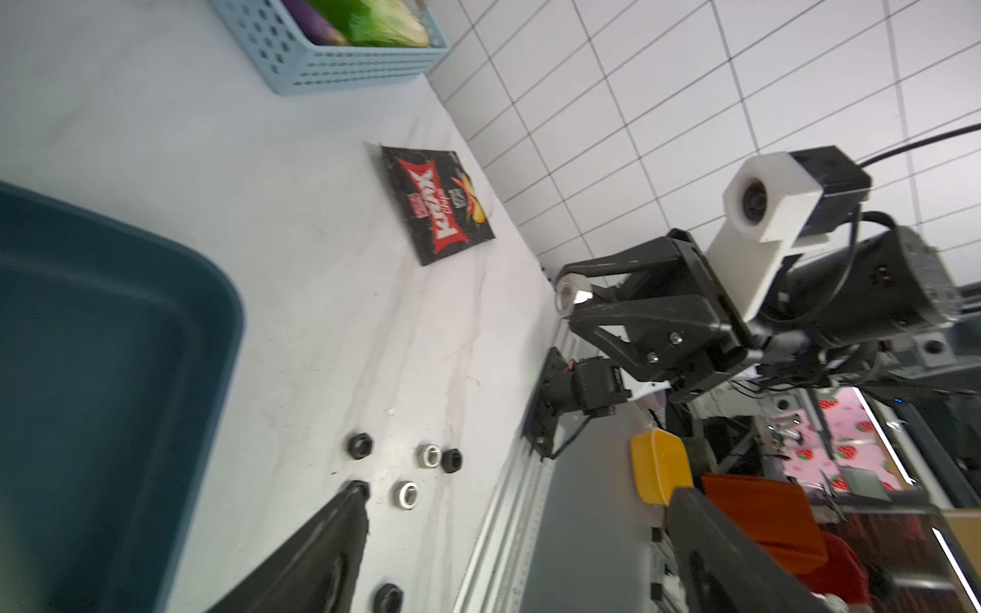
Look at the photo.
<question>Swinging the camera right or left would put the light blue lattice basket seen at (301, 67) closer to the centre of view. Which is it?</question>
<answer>left</answer>
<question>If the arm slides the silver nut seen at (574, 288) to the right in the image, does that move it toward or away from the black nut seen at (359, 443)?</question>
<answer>away from</answer>
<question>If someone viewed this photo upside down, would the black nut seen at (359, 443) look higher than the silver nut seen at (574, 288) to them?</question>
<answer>yes</answer>
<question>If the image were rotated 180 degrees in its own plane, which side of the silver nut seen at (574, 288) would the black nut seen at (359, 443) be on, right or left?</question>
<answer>right</answer>
